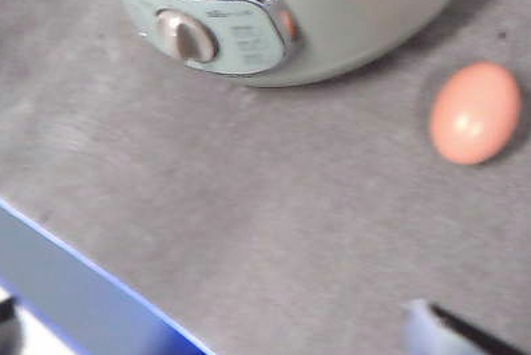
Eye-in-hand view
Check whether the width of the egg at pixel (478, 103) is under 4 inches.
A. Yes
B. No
A.
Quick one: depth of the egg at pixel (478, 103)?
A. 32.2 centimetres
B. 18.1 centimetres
A.
